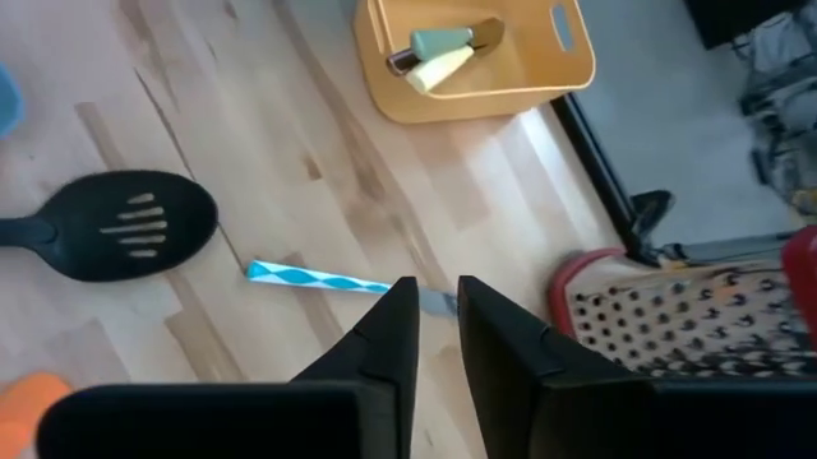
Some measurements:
If this photo were placed immediately to the right of another photo, would the blue-and-white handle at column 271, row 273 be closer to the join than to this photo's outer edge?

yes

Quick one: tapping the green handle at column 438, row 42 to move it nearer the blue-and-white handle at column 271, row 273. right or left side, as seen in the image?

right

Going from the top of the image toward the bottom, which do you get to later: the green handle at column 438, row 42 or the blue-and-white handle at column 271, row 273?

the blue-and-white handle

